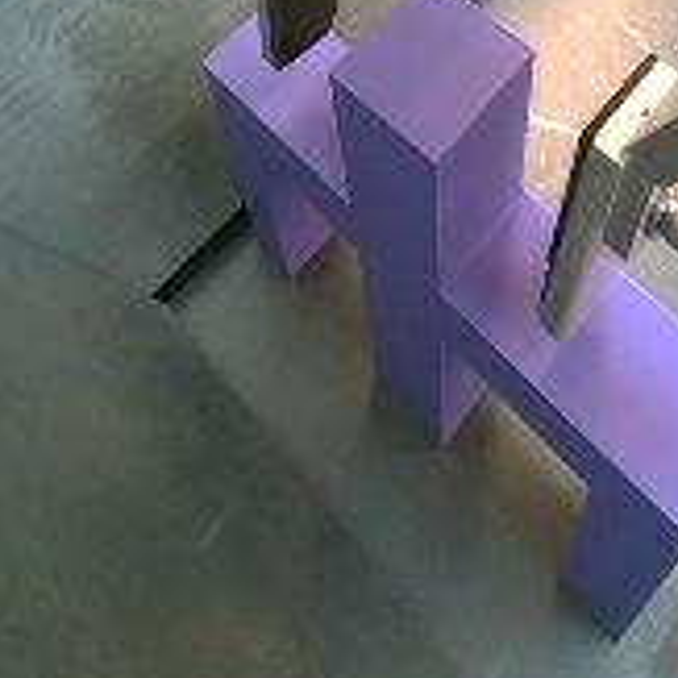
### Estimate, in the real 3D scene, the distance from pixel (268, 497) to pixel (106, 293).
7.7cm or so.

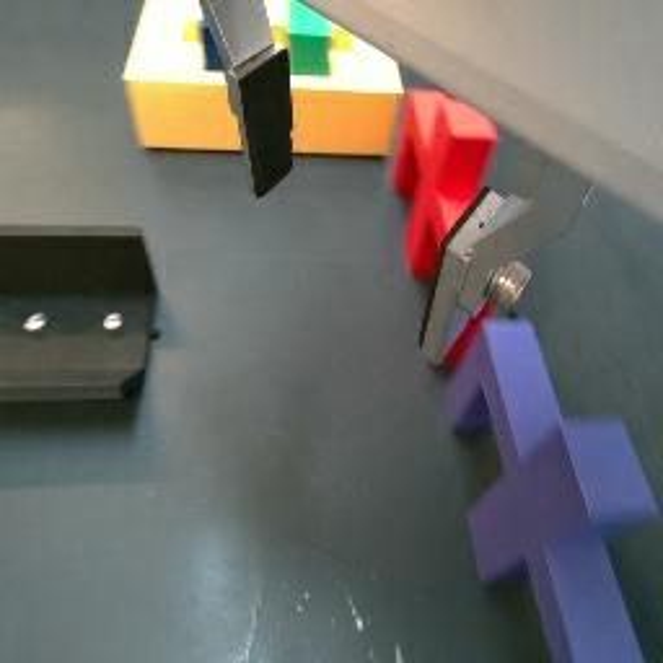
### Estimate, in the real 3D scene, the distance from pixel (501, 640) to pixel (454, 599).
2.9cm or so.

